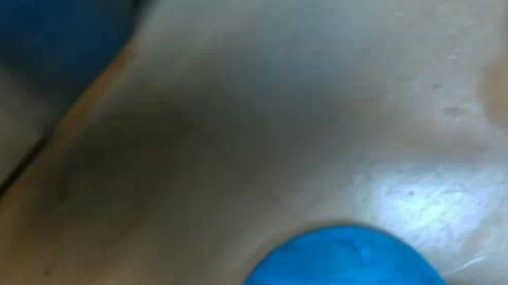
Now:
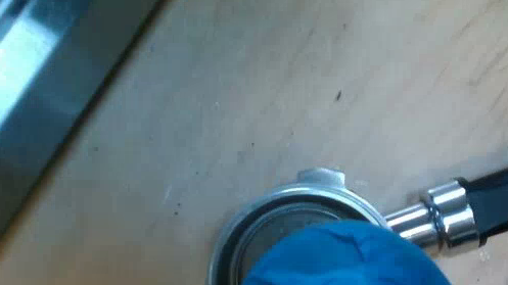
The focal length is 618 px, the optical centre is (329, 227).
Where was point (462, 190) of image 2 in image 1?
out of view
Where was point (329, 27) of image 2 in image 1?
out of view
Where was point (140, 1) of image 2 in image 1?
out of view
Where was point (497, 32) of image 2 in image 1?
out of view
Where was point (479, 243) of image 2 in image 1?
out of view
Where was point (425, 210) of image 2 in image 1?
out of view
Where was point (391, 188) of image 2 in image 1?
out of view
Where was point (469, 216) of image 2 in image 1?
out of view
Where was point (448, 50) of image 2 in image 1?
out of view
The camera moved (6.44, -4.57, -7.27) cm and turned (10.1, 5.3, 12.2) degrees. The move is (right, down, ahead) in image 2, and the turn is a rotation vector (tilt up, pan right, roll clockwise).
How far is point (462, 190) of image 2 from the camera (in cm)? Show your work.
In image 1: out of view, so can't triangulate
Depth: about 20.7 cm
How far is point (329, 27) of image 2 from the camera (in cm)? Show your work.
In image 1: out of view, so can't triangulate
Depth: about 23.2 cm
